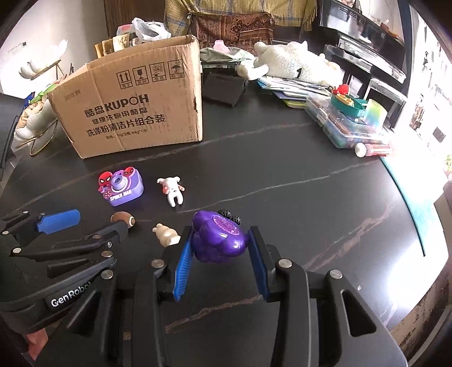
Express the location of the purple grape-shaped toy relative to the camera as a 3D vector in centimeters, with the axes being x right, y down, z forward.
(-0.1, 3.2, 9.4)
